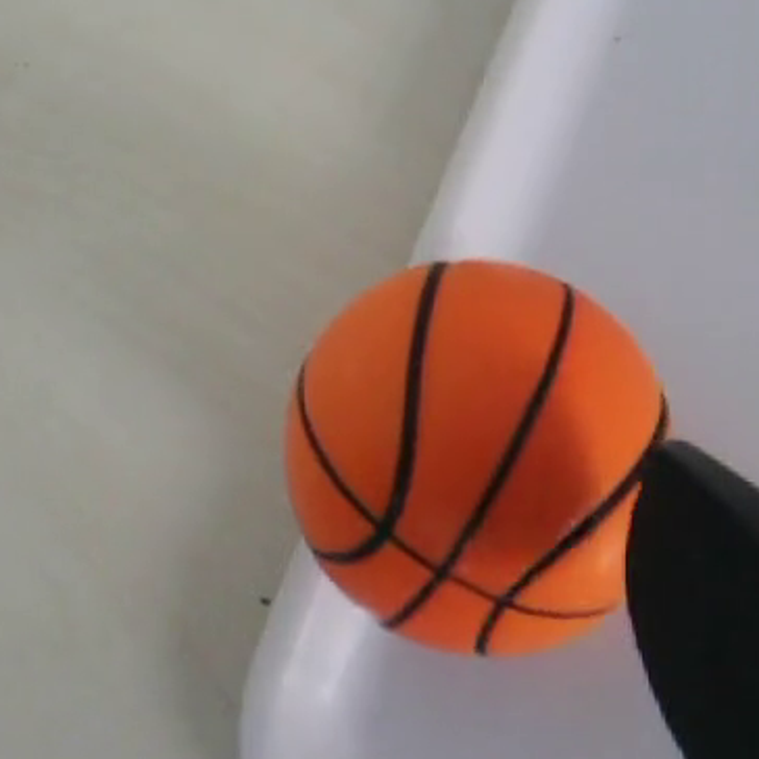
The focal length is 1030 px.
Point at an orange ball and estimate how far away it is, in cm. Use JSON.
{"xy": [472, 449], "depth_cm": 13.1}
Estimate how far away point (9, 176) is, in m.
0.257
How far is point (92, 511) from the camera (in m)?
0.212
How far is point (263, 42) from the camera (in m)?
0.249
